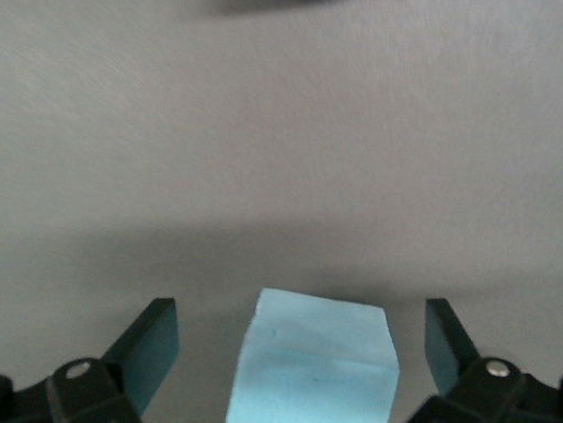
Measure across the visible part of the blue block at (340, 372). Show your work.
Physical size ~ 5.9 cm
Edge pixels: (240, 354), (396, 382)
Size in pixels = sqrt((396 - 240)**2 + (382 - 354)**2) = 158 px
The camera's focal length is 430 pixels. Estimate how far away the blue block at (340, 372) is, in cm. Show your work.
Depth = focal length * physical size / size in pixels = 430 * 5.9 / 158 = 16.1 cm
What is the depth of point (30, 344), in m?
0.221
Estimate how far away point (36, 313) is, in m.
0.220
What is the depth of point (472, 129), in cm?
21.2
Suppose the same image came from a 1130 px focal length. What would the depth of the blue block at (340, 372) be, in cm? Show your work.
Depth = focal length * physical size / size in pixels = 1130 * 5.9 / 158 = 42.2 cm
